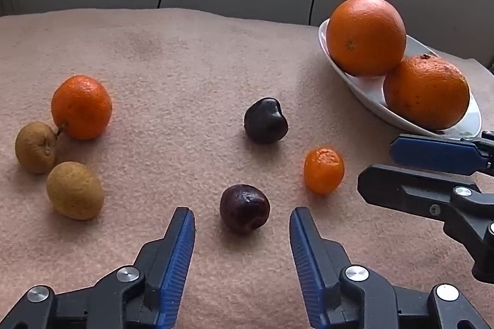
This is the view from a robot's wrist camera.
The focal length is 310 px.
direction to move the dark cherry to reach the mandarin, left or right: left
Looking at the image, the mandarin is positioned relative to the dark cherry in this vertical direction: up.
